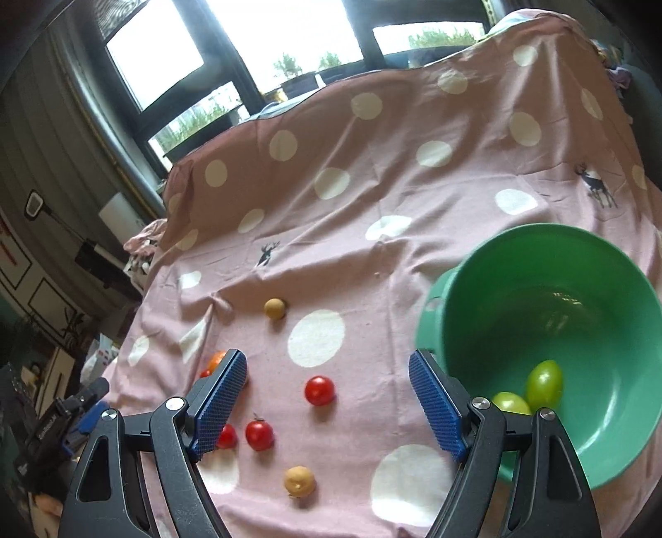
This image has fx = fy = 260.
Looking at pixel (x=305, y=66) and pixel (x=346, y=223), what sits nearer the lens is pixel (x=346, y=223).
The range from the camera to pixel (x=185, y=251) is 21.9 in.
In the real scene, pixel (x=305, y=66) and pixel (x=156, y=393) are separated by 52.6 in, point to point.
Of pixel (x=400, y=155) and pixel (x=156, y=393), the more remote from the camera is pixel (x=400, y=155).
